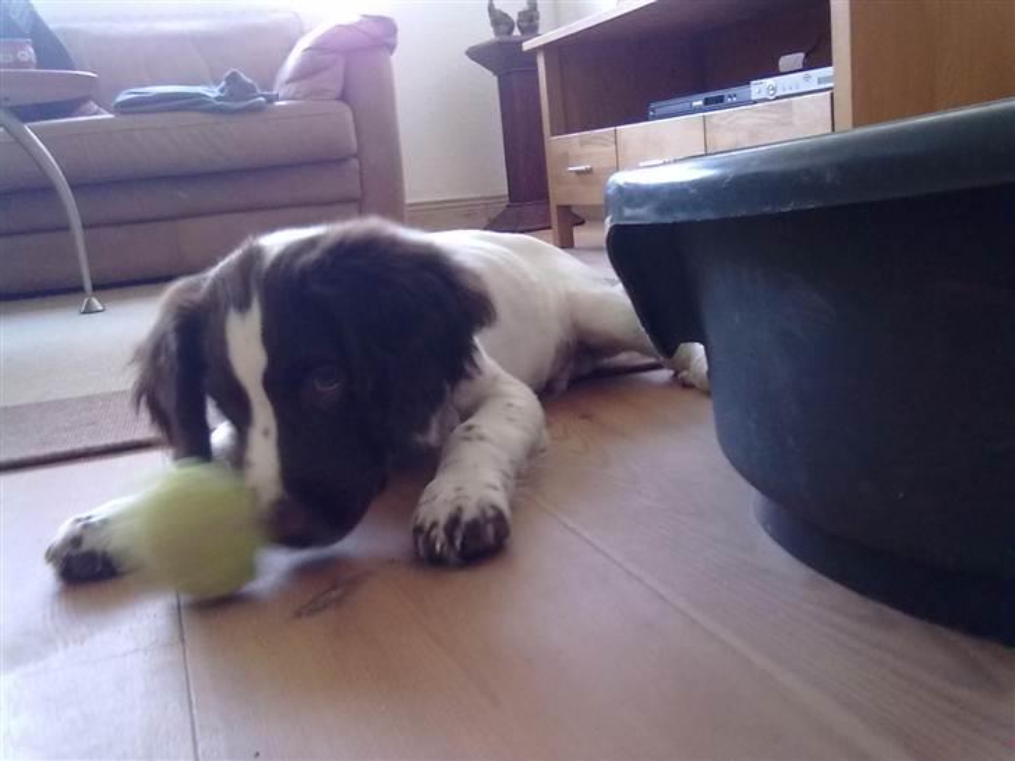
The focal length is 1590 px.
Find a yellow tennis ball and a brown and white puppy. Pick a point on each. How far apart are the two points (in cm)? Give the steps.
Yellow tennis ball: pixel (200, 530), depth: about 79.5 cm
Brown and white puppy: pixel (370, 377), depth: about 86.9 cm
Gap across the image: about 11.0 cm
Depth gap = 86.9 - 79.5 = 7.4 cm
Total distance = sqrt(gap across the image^2 + depth gap^2) = sqrt(11.0^2 + 7.4^2) = 13.3 cm
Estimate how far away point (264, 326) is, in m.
0.844
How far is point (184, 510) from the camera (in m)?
0.792
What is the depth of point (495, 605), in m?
0.769
